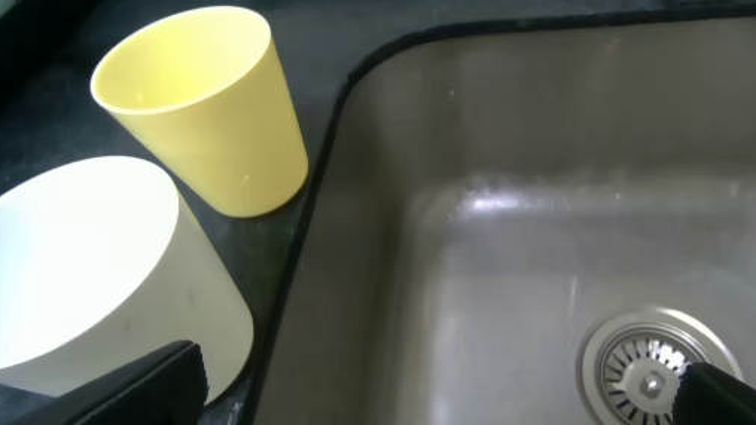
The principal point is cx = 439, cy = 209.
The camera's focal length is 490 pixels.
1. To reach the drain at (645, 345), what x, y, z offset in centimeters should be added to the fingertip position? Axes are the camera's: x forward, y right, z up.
(28.7, 16.3, -7.8)
